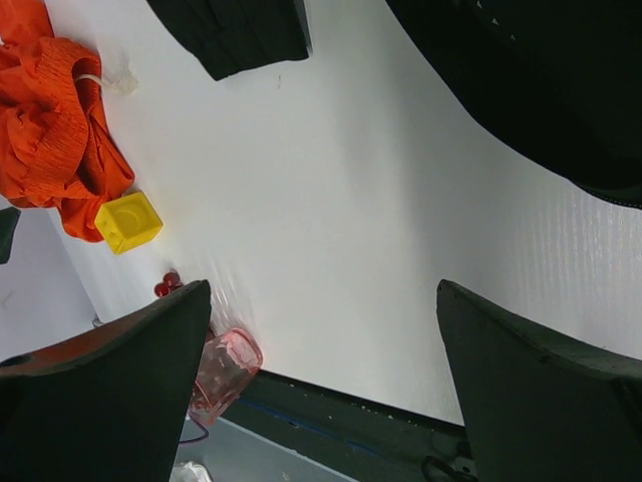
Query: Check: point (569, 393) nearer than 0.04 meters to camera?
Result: no
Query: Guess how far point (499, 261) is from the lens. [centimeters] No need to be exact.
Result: ~26 centimeters
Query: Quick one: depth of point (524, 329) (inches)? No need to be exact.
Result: ~4 inches
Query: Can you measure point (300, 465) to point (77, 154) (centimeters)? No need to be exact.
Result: ~50 centimeters
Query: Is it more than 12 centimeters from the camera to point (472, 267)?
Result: yes
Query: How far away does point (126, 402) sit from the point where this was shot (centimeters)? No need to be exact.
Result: ~9 centimeters
